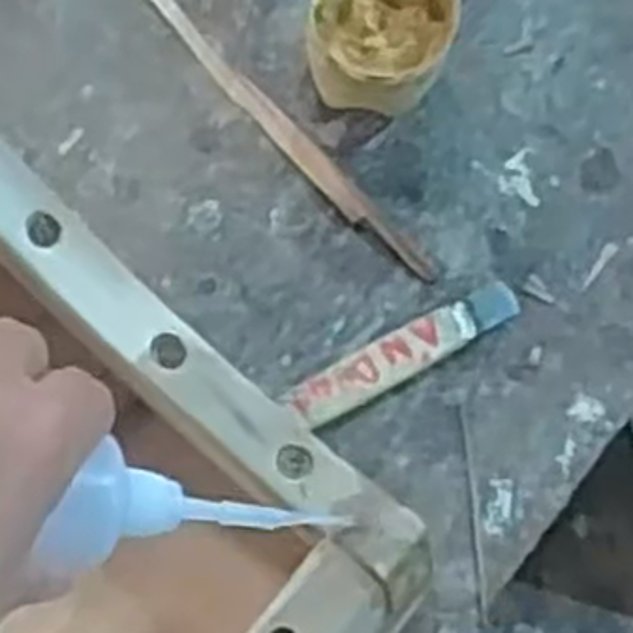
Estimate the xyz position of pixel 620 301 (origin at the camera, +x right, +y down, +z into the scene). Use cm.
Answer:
(11.9, -0.6, 52.6)

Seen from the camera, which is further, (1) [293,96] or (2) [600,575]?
(2) [600,575]

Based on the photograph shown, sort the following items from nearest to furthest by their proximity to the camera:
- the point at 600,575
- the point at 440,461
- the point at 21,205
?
the point at 21,205 < the point at 440,461 < the point at 600,575

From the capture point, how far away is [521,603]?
1.314m

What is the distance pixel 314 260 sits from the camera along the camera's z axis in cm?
52.2

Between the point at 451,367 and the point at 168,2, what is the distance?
19.4 centimetres

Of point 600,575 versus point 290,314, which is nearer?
point 290,314

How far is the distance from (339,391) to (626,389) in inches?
4.32

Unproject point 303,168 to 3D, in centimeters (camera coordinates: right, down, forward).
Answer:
(-0.5, -6.0, 52.8)

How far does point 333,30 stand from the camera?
51.3 centimetres

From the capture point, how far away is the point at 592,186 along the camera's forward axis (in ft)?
1.772

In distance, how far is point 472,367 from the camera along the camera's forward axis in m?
0.513

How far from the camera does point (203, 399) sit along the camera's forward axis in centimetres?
37.4

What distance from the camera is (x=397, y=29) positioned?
1.694 ft

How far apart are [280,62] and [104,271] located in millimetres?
200

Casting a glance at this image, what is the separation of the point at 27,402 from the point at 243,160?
0.284 metres

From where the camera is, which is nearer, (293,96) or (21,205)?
(21,205)

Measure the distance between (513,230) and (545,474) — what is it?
0.320 feet

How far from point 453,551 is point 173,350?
16.5 cm

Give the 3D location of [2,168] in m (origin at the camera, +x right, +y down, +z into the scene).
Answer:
(-0.087, -0.041, 0.358)

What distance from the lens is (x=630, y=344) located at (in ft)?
1.705

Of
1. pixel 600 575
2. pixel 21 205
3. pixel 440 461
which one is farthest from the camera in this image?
pixel 600 575

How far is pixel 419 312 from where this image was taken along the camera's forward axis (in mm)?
519
